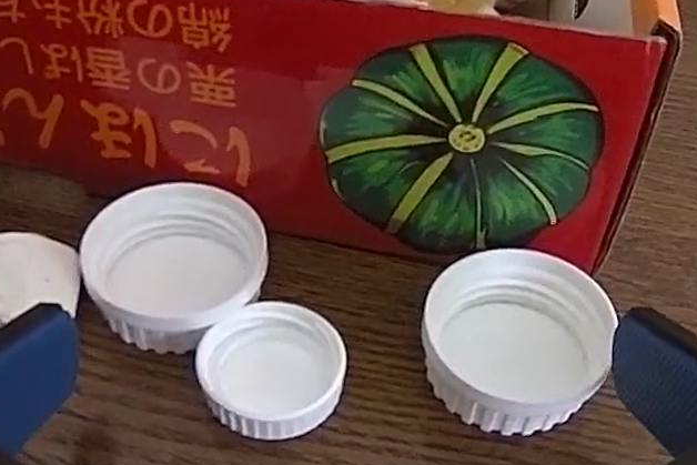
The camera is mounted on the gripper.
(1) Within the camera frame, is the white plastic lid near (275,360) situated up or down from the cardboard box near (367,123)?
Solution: down
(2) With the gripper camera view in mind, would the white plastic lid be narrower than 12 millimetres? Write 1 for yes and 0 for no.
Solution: 0
